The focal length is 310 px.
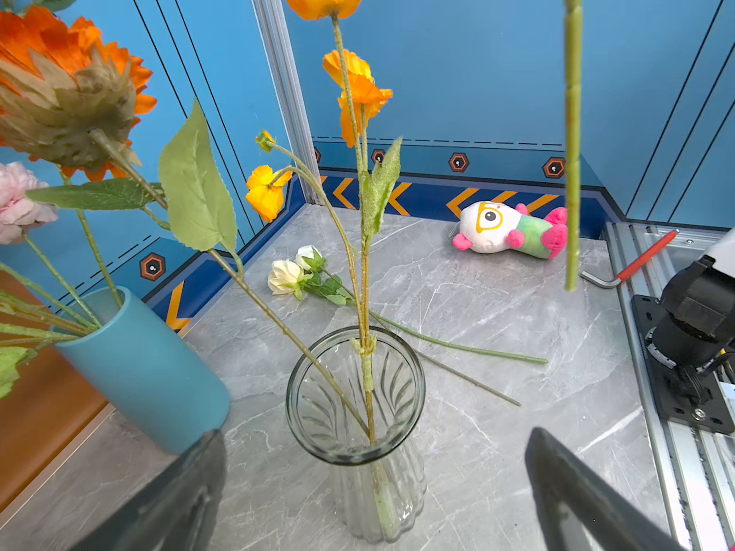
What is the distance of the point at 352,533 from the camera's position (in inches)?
13.18

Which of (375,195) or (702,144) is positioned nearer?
(375,195)

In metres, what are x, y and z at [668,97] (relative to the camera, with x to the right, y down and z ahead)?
(0.500, -0.277, 0.492)

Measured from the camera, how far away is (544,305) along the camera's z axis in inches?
20.21

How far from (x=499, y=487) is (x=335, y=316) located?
332mm

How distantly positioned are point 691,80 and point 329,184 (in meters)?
0.752

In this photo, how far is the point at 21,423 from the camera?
427 mm

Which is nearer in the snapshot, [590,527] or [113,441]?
[590,527]

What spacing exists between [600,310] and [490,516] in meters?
0.349

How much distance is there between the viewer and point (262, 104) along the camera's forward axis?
0.705 metres

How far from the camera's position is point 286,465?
0.394 meters

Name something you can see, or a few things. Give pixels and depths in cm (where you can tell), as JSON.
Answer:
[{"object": "white-and-green plush toy", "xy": [490, 224], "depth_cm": 57.2}, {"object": "blue cylindrical vase", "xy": [151, 377], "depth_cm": 33.9}, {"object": "clear ribbed glass vase", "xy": [405, 476]}]

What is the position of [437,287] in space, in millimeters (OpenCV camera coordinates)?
(131, 21, 575)

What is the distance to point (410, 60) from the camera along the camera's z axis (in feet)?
2.018

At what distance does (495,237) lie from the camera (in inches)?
22.43

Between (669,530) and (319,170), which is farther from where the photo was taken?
(319,170)

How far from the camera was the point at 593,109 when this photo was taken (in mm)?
541

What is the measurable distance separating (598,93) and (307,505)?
743 millimetres
